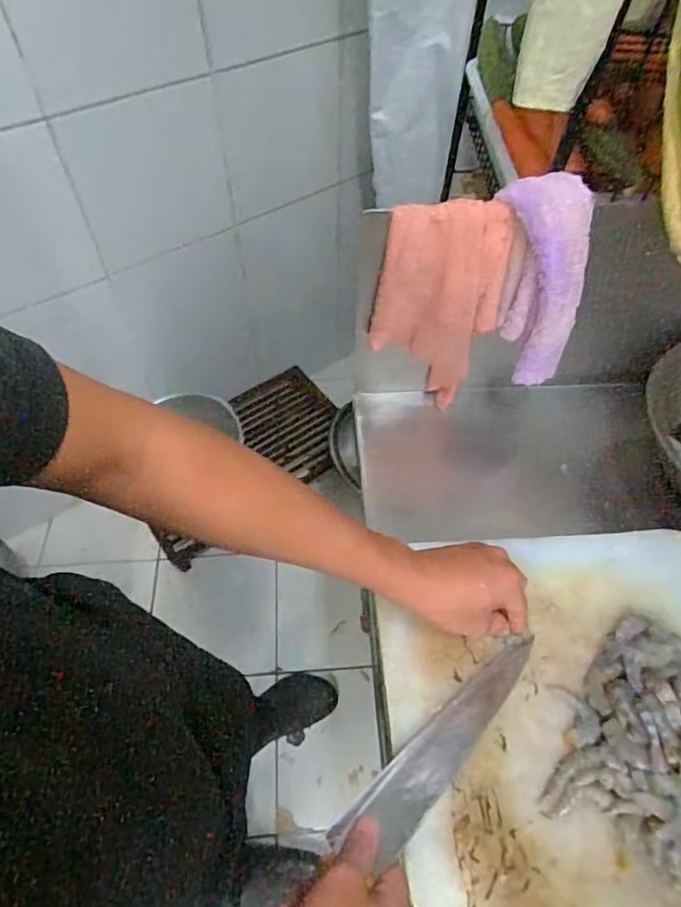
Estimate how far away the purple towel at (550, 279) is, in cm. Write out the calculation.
Edge pixels: (542, 175), (545, 382)
Physical span ≈ 21.0 cm
Span in the image = sqrt((545 - 542)^2 + (382 - 175)^2) = 207 px
Focal length ≈ 550 px
Distance = focal length * physical span / span in the image = 550 * 21.0 / 207 = 55.8 cm
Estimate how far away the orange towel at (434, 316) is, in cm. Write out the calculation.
Edge pixels: (492, 200), (440, 408)
Physical span ≈ 23.6 cm
Span in the image = sqrt((492 - 440)^2 + (408 - 200)^2) = 214 px
Distance = focal length * physical span / span in the image = 550 * 23.6 / 214 = 60.7 cm
